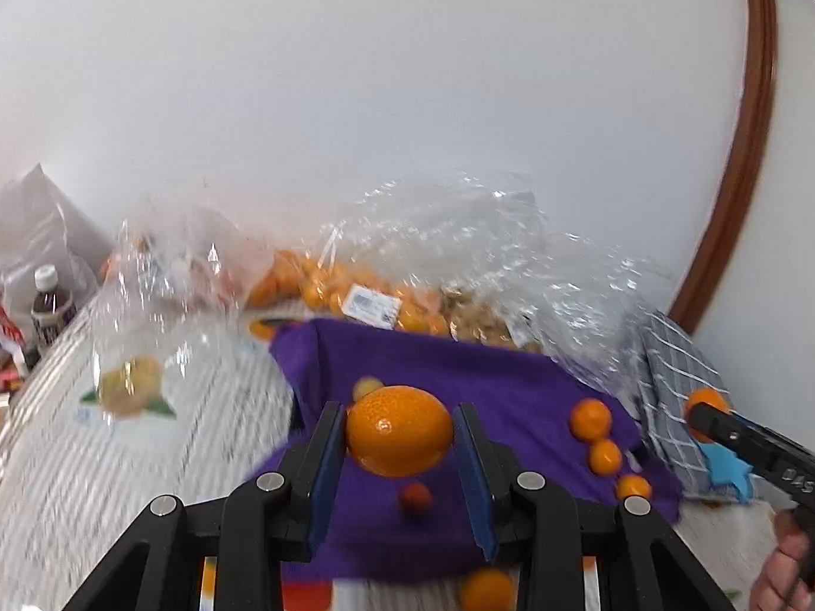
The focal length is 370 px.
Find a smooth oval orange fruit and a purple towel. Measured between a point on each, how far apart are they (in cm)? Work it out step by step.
Smooth oval orange fruit: at (399, 430), depth ≈ 10.7 cm
Purple towel: at (524, 398), depth ≈ 36.2 cm
Offset across the image ≈ 14.1 cm
Depth offset = 36.2 - 10.7 = 25.5 cm
Distance = √(offset across the image² + depth offset²) = √(14.1² + 25.5²) = 29.1 cm
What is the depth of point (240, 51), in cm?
33.0
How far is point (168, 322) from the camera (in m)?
0.272
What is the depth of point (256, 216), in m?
0.445
